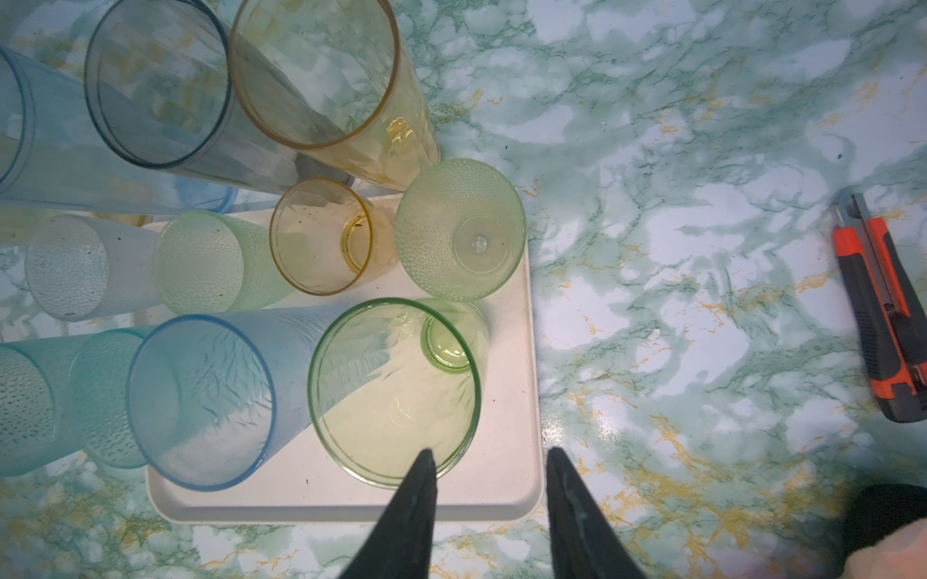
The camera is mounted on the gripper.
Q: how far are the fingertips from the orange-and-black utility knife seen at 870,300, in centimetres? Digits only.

32.5

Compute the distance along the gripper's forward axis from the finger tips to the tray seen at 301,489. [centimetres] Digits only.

13.1

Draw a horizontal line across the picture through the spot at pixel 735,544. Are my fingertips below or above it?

above

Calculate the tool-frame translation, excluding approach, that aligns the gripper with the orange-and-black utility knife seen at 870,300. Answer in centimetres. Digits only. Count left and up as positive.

-28.8, -3.4

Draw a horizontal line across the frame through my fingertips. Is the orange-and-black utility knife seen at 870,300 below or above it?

above

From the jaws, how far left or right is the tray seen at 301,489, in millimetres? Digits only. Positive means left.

+177

